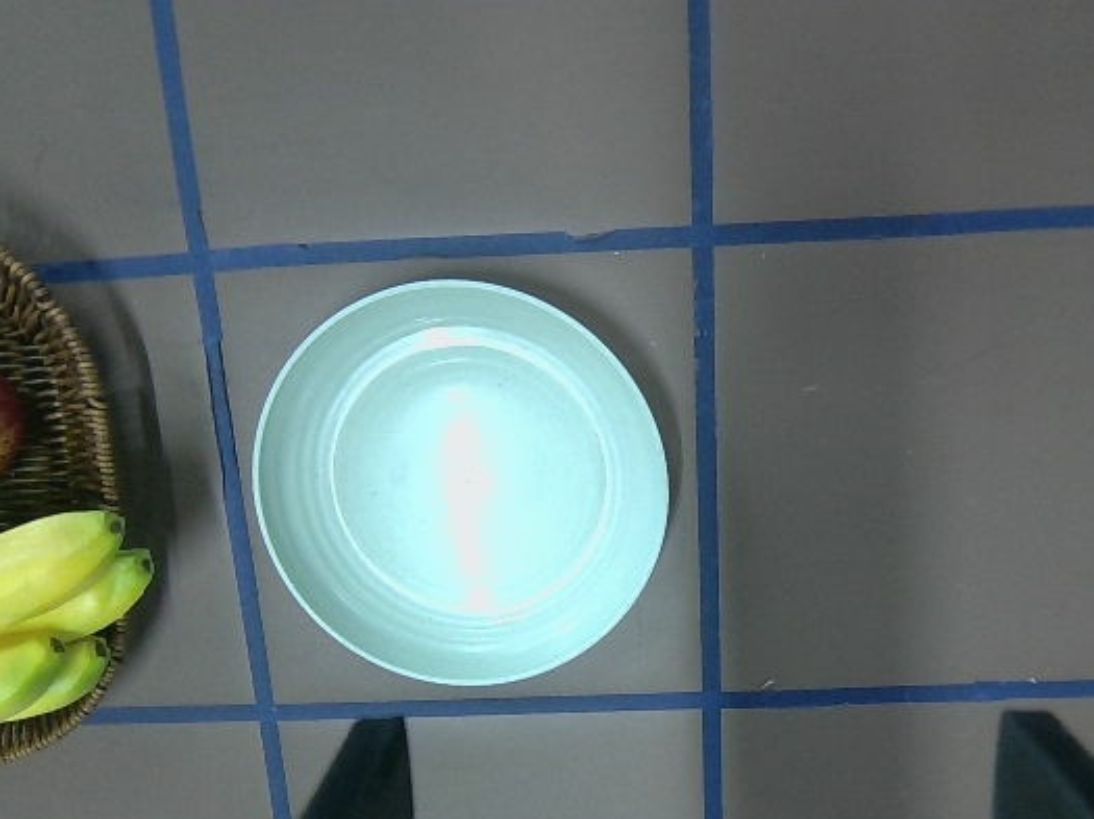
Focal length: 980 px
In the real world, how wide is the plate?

19.7 cm

